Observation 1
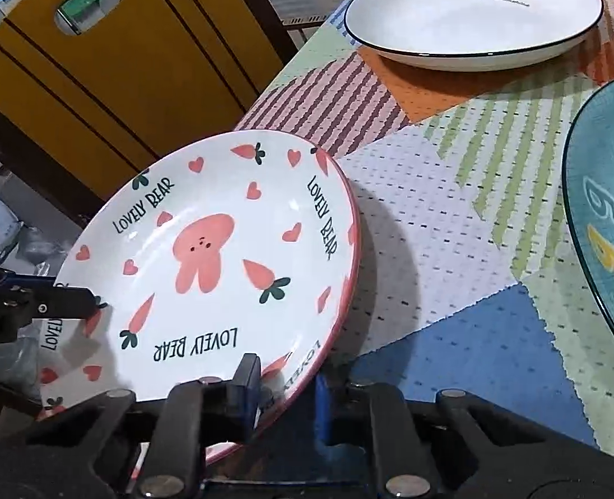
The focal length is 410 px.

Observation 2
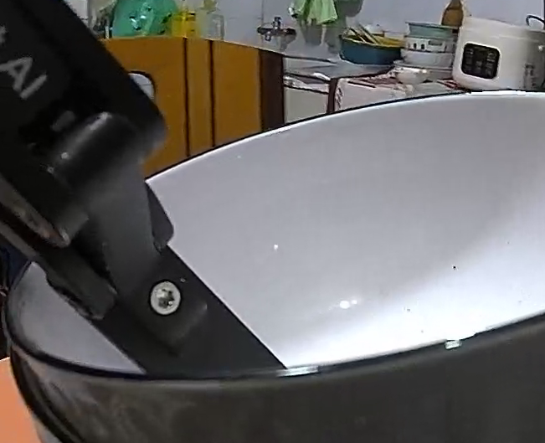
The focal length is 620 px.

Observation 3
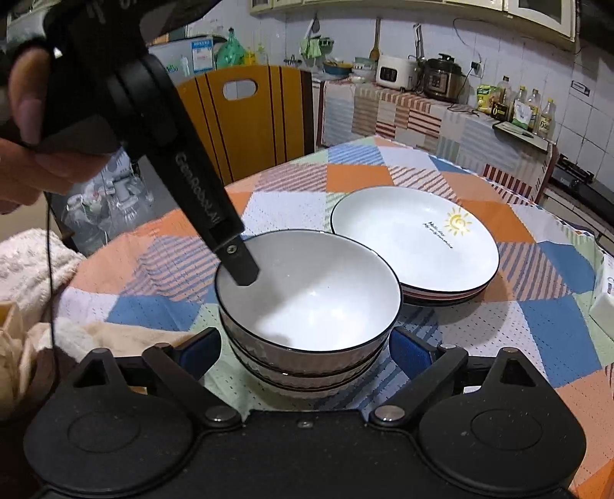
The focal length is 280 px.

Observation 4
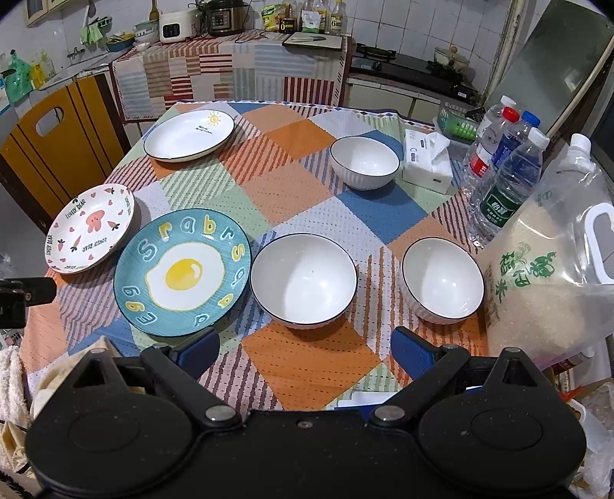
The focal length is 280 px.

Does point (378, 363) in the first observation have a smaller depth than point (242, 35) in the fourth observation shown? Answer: Yep.
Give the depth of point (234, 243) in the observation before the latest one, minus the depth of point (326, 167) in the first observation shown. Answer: -5.2 cm.
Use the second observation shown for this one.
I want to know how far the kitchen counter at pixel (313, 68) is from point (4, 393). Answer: 174.3 cm.
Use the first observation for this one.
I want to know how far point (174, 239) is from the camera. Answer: 25.8 cm.
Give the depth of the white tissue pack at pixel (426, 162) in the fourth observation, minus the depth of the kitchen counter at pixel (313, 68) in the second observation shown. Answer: -150.5 cm.
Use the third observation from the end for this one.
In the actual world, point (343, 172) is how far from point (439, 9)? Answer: 196.0 cm.
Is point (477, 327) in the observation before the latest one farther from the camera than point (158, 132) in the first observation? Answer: Nope.
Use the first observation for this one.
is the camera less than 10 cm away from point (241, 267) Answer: Nope.
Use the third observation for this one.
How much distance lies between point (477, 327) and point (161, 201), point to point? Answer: 148.8 cm.
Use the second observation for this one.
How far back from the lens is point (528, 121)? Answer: 12.9 cm.
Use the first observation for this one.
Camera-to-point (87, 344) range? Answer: 22.5 cm.
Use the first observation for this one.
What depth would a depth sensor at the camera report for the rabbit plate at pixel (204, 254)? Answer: 23.9 cm.
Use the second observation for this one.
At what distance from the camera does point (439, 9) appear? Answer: 191.3 cm.
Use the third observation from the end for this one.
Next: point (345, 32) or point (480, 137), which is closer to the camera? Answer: Point (480, 137).
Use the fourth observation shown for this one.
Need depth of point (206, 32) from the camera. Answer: 122.1 cm.
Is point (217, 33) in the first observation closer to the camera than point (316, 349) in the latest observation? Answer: Nope.
